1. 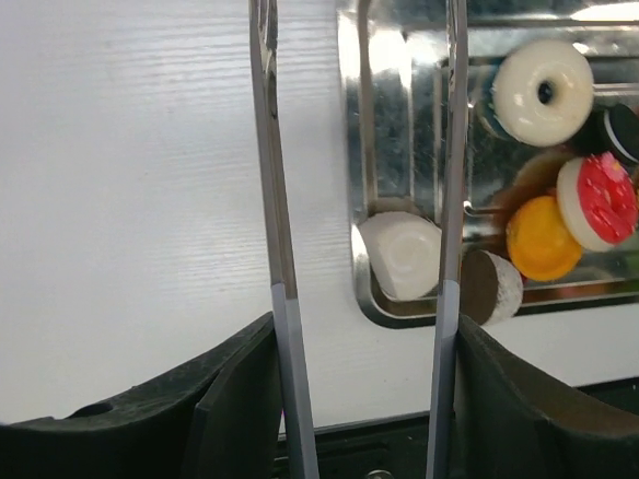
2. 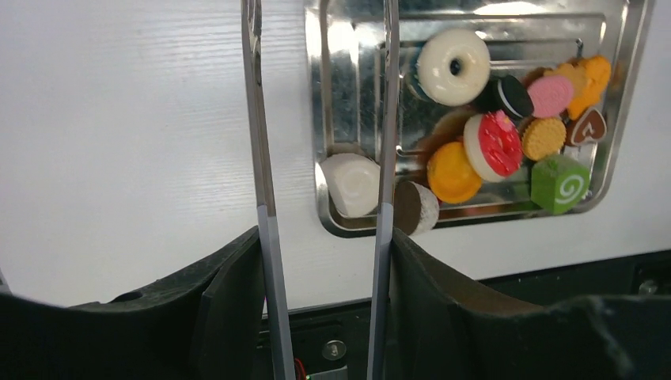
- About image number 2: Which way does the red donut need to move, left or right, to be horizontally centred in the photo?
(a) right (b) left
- b
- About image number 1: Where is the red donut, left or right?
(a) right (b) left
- a
